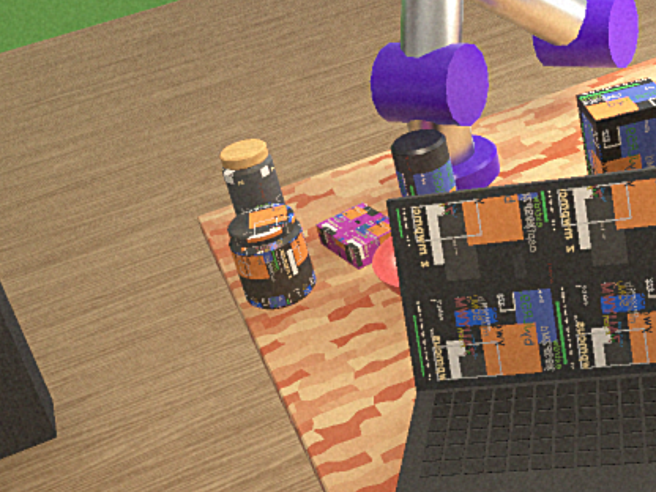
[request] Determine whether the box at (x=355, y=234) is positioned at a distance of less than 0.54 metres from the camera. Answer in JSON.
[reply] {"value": false}
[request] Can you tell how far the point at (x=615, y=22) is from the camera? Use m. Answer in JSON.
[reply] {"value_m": 1.40}
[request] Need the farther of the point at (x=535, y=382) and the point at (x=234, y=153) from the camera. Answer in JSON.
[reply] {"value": "point at (x=234, y=153)"}
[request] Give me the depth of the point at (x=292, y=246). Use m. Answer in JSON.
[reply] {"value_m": 1.21}
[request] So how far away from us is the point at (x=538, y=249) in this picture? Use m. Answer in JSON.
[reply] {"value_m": 0.96}
